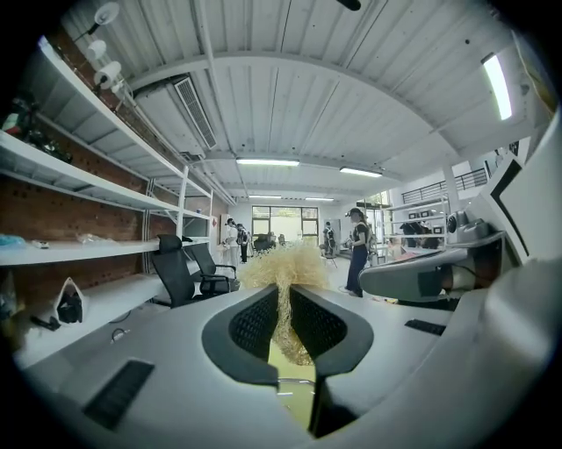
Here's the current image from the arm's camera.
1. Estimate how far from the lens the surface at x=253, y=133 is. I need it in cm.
217
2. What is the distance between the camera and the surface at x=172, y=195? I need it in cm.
196
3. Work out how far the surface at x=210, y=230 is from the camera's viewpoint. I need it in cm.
242
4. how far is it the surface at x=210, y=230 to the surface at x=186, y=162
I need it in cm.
143
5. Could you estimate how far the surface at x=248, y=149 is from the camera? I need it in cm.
263
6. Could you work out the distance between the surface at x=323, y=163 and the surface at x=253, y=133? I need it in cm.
166
